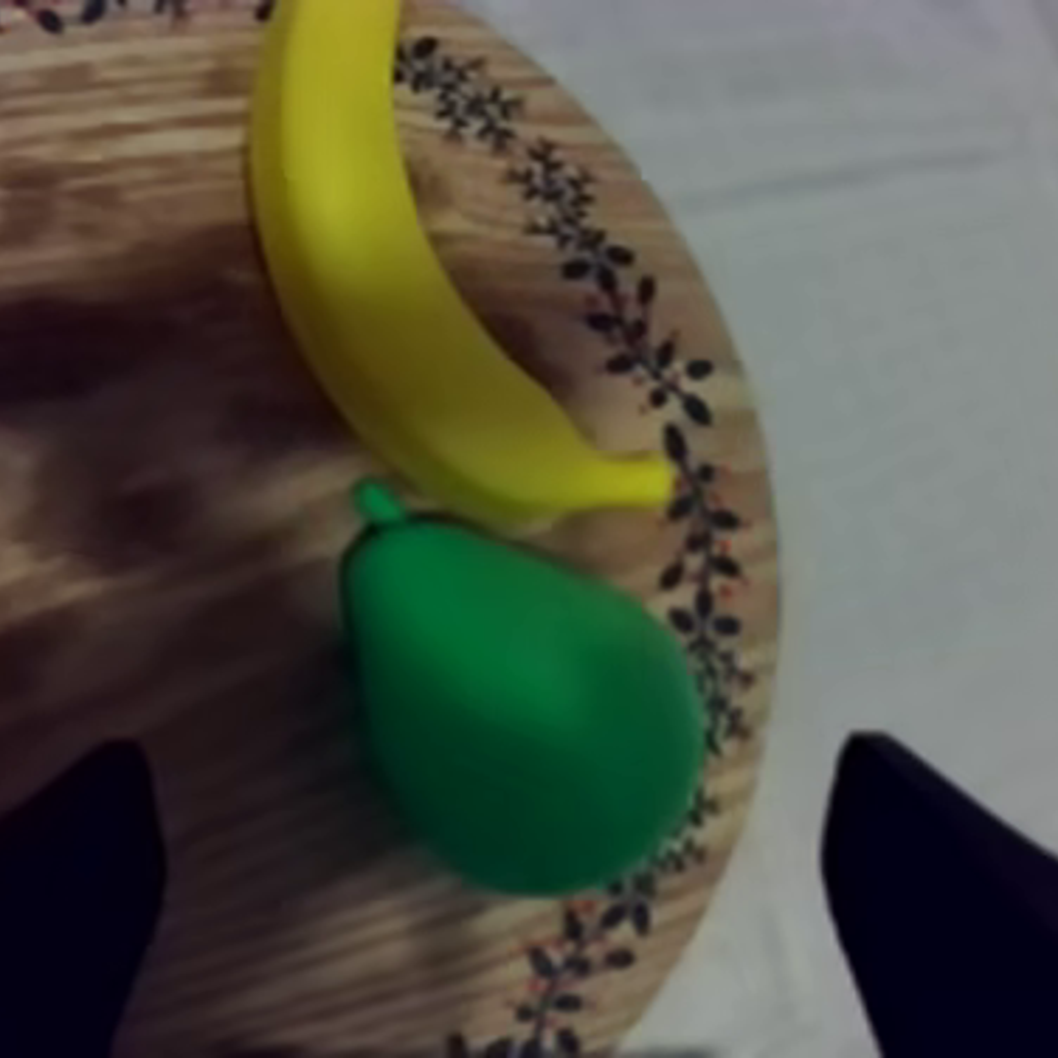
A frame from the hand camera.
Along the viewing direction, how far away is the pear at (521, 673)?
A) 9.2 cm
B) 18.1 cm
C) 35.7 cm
B)
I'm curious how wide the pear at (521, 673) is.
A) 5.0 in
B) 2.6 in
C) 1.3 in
B)
